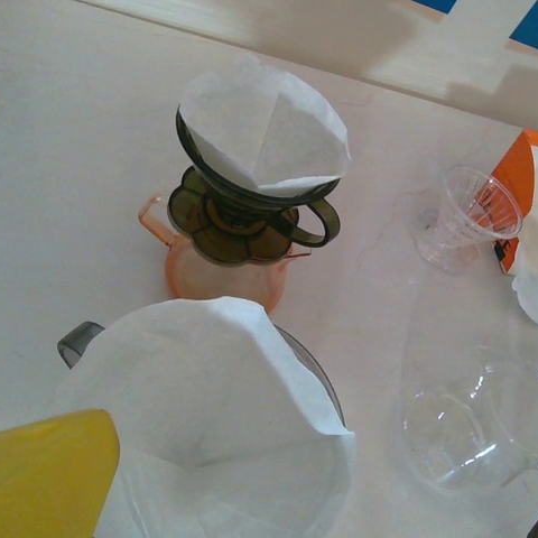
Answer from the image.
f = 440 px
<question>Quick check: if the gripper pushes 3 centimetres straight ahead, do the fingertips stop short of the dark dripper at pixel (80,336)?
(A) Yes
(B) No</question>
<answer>(A)</answer>
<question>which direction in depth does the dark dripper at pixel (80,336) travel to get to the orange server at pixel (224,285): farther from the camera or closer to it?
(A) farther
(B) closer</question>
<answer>(A)</answer>
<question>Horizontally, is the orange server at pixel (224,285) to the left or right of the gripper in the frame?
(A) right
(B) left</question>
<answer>(B)</answer>
